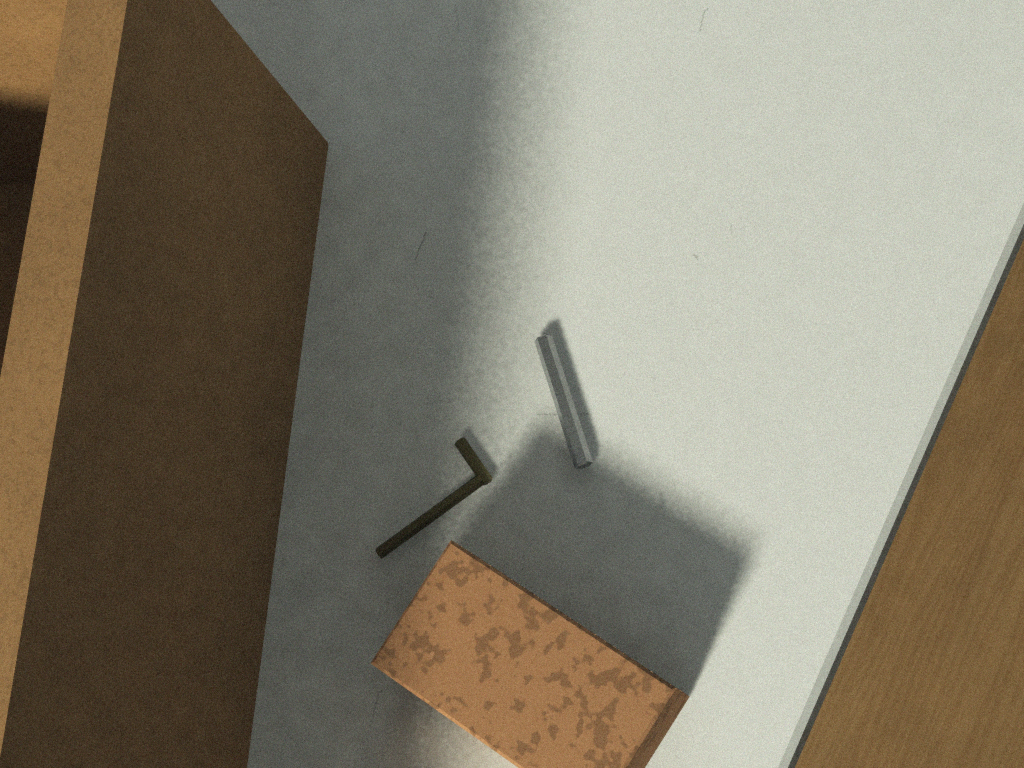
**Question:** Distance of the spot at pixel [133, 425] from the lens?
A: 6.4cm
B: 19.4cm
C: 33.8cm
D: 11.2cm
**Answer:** C

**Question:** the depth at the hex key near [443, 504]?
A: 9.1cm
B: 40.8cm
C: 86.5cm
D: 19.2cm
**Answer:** B

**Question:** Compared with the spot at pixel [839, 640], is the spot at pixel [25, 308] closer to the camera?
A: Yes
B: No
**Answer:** A

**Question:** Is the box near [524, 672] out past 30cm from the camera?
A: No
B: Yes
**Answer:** B

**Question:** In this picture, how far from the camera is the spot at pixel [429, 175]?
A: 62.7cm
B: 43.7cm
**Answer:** B

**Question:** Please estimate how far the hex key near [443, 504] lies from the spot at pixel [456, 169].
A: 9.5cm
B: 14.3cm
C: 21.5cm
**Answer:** A

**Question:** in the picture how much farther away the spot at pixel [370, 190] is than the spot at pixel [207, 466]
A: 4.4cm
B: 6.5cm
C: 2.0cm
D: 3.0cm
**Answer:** B

